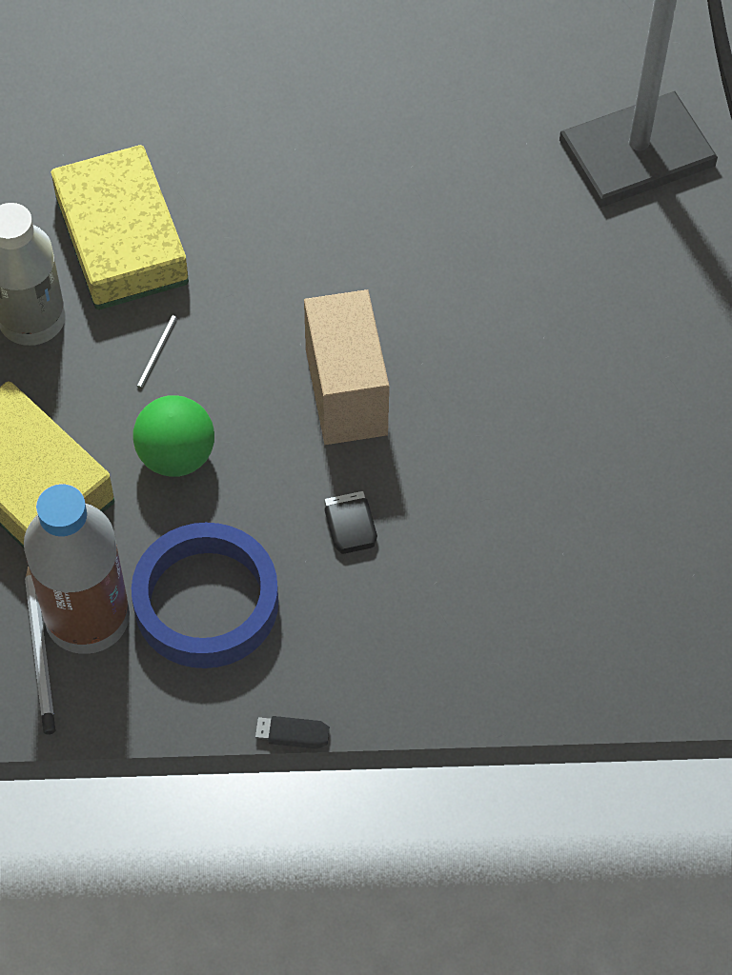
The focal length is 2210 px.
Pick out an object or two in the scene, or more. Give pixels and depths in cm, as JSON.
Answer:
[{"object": "sponge", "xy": [120, 227], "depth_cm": 161.5}]

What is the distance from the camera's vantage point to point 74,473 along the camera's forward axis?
1.508 metres

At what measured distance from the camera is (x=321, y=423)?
1.561 meters

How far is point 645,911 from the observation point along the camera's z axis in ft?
7.345

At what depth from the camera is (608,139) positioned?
1.682 metres

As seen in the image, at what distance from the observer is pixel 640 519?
153.9 centimetres

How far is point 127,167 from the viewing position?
5.386 feet

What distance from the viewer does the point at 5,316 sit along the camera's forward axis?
5.182 feet

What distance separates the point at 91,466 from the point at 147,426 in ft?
0.155

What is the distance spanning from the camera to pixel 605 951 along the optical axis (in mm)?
2218

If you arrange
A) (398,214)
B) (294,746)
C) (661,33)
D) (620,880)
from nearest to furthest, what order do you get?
1. (294,746)
2. (661,33)
3. (398,214)
4. (620,880)

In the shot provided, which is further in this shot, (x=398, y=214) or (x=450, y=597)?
(x=398, y=214)

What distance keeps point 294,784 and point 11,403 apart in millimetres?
870

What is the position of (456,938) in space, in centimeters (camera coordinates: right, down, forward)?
(9.1, 45.5, 222.4)

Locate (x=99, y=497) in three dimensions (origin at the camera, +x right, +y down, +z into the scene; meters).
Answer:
(-0.183, 0.007, 1.518)

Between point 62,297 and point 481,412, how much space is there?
1.037 ft

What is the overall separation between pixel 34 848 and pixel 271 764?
87.2 cm

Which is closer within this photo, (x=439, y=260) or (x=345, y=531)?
(x=345, y=531)
